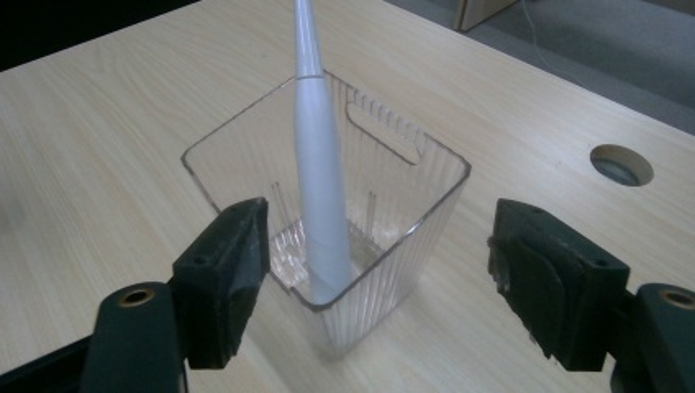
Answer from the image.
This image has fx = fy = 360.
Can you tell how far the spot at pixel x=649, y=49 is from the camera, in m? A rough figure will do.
1.47 m from the camera.
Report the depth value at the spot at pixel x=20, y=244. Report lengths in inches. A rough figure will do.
Depth: 11 in.
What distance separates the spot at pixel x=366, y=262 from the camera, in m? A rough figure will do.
It's roughly 0.25 m from the lens.
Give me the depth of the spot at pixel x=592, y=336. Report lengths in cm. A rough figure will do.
Roughly 7 cm.
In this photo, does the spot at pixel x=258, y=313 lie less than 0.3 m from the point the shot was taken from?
Yes.
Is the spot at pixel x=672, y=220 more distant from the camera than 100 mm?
Yes.
